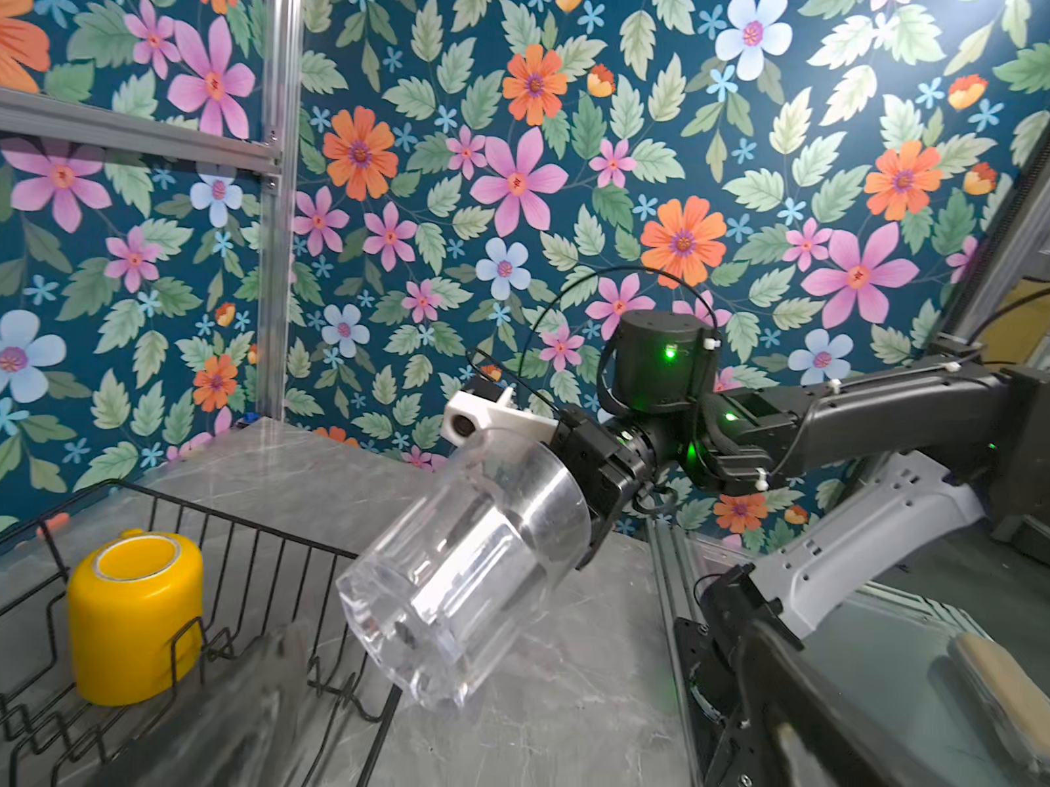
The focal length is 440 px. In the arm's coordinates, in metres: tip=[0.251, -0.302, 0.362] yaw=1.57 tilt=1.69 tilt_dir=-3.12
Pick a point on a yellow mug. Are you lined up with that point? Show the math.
Yellow mug: pixel (135, 588)
Spot straight below the gripper: below the image
Gap right in the image ~ -0.242 m
Gap up in the image ~ 0.191 m
Image right, in the arm's axes = (cos(yaw), sin(yaw)) = (cos(1.57), sin(1.57)) = (0.001, 1.000)
Image up, in the arm's axes = (-sin(yaw), cos(yaw)) = (-1.000, 0.001)
Move = gap right * image right + gap up * image up = -0.242 * (0.001, 1.000) + 0.191 * (-1.000, 0.001) = (-0.191, -0.242) m
New position = tip + move = (0.251, -0.302) + (-0.191, -0.242) = (0.060, -0.544) m
Distance to move = sqrt((-0.191)**2 + (-0.242)**2) = 0.308 m
Lined up (within 0.02 m)? 0.308 >= 0.02, so no
